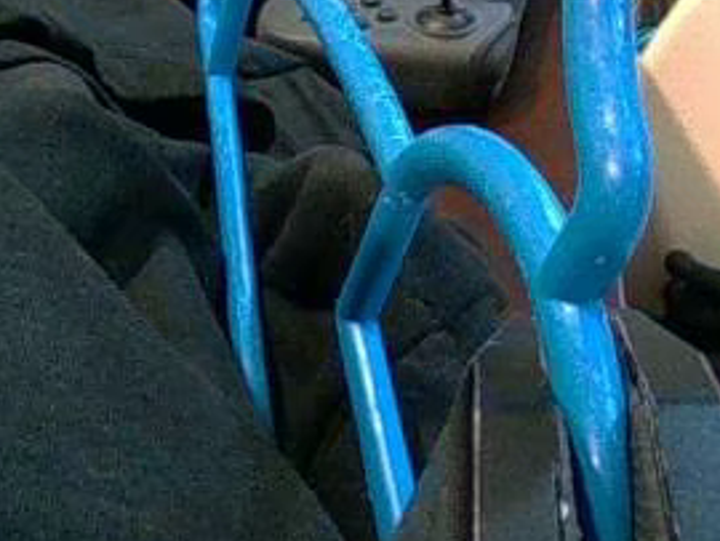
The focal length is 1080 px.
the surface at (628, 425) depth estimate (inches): 3
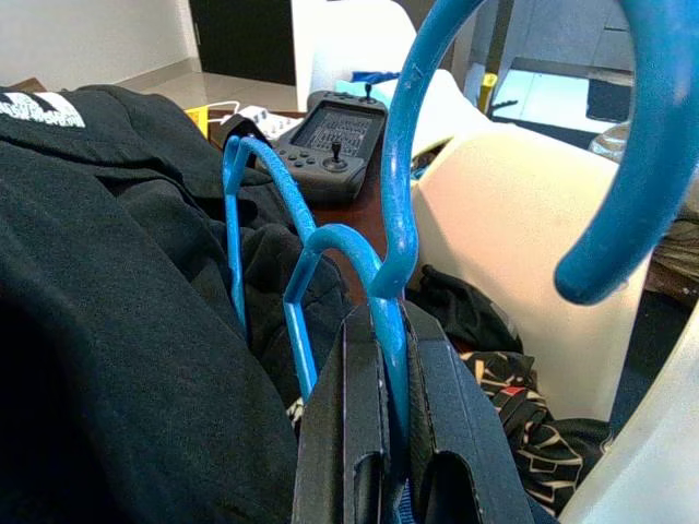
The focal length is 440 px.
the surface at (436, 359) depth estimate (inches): 3
